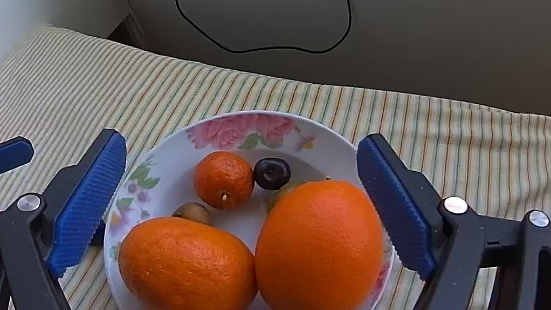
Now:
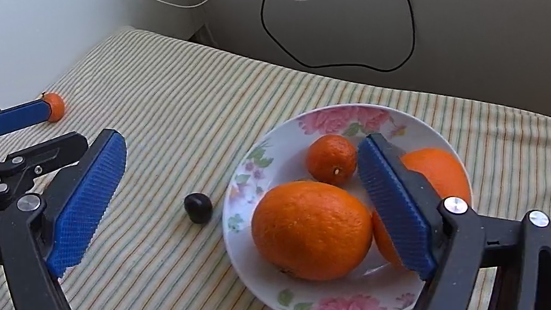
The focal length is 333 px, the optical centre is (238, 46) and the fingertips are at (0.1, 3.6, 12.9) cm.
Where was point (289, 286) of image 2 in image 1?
out of view
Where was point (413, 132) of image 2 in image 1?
[326, 143]
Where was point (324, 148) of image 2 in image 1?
[208, 171]
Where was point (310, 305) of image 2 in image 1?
out of view
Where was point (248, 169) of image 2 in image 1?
[131, 191]
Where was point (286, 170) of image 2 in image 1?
[174, 192]
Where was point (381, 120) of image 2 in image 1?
[285, 129]
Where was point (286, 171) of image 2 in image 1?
[174, 193]
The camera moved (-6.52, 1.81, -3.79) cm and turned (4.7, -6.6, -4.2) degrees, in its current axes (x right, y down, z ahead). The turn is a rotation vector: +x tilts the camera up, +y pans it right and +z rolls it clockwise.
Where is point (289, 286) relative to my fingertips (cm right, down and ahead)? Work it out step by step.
Same point in image 1: out of view, so can't triangulate
Depth by eye ≈ 16.8 cm
Right of the camera ≈ 3.2 cm
Down from the camera ≈ 15.1 cm
Offset = (right, down, depth) − fingertips = (3.2, 15.1, 16.8) − (0.1, 3.6, 12.9) = (3.1, 11.5, 3.9) cm
Between the fingers? no
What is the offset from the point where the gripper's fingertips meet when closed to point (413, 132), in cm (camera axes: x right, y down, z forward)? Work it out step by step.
Same point in image 1: (326, 143)
Lens distortion: too large to triangulate
Depth by eye ≈ 23.1 cm
Right of the camera ≈ 13.9 cm
Down from the camera ≈ 6.8 cm
Offset = (right, down, depth) − fingertips = (13.9, 6.8, 23.1) − (0.1, 3.6, 12.9) = (13.8, 3.2, 10.2) cm
Between the fingers? no
